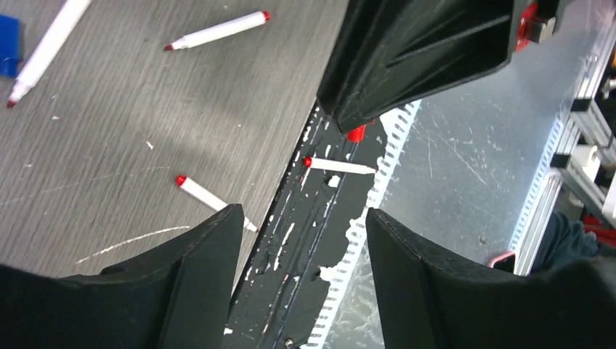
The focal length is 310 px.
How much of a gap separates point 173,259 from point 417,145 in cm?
35.0

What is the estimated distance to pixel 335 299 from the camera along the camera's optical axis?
35.4cm

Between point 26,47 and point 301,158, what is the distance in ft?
0.687

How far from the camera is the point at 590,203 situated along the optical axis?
684mm

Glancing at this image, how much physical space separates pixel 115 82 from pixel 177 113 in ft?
0.147

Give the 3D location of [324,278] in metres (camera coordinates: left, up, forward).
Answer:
(-0.018, -0.110, 0.338)

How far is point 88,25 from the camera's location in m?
0.203

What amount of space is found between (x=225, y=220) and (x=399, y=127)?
28.8 centimetres

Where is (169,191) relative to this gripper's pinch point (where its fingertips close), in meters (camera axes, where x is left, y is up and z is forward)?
(0.106, 0.006, 0.097)

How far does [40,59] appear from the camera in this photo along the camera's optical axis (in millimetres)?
189

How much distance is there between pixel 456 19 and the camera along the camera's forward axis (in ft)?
0.417

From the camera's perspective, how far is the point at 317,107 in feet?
0.995

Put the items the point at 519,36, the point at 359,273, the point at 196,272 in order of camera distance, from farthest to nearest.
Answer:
the point at 359,273
the point at 519,36
the point at 196,272

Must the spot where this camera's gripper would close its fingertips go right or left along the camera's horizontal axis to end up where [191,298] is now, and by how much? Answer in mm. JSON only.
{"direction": "left", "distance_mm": 29}

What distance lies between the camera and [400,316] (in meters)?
0.096

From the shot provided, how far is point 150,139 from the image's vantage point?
0.765 ft

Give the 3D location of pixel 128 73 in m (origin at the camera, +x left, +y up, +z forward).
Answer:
(0.126, 0.072, 0.219)

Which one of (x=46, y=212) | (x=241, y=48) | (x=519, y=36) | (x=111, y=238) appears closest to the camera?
(x=519, y=36)

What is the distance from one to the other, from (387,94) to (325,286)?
254 millimetres

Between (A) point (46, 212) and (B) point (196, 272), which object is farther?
(A) point (46, 212)

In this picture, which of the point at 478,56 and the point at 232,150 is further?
the point at 232,150

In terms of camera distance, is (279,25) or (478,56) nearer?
(478,56)

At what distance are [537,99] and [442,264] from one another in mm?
581

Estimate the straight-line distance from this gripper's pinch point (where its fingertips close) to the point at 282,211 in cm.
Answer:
15.5

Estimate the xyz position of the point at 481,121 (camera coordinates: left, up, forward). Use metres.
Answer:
(-0.247, 0.079, 0.445)

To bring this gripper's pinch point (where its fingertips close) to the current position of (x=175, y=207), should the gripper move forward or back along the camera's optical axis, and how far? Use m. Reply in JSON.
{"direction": "forward", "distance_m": 0.101}

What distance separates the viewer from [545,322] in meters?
0.043
